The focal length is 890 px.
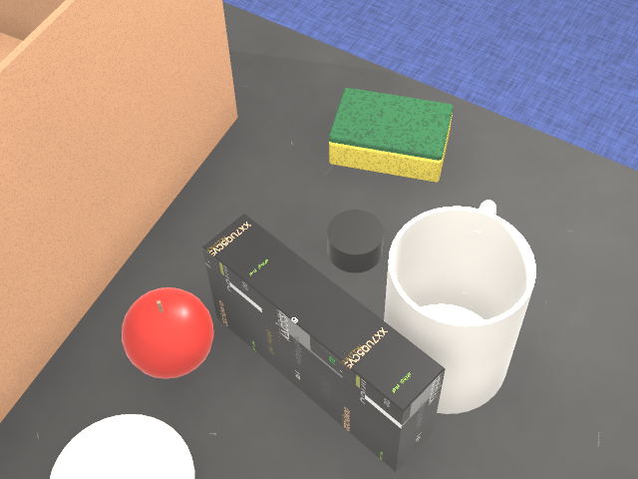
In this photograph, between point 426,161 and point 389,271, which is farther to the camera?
point 426,161

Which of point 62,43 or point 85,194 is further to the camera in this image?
point 85,194

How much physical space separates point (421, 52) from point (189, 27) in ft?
5.239

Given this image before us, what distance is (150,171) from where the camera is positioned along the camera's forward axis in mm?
640

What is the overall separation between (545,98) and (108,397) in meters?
1.658

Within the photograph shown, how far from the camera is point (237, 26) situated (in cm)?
81.2

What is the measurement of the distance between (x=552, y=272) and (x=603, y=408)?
0.109 meters

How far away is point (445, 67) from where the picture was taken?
2115mm

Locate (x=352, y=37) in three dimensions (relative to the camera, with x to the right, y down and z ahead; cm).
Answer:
(8.2, -49.8, 218.5)

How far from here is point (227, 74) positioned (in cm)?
69.7

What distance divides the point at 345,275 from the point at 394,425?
16.1cm

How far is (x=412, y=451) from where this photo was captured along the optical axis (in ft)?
1.827

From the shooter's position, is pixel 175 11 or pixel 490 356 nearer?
pixel 490 356

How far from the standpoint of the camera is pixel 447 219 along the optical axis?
546 mm

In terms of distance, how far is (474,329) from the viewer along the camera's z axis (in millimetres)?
493

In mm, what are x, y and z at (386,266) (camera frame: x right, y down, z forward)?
(49, 20, 649)

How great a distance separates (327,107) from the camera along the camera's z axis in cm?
74.8
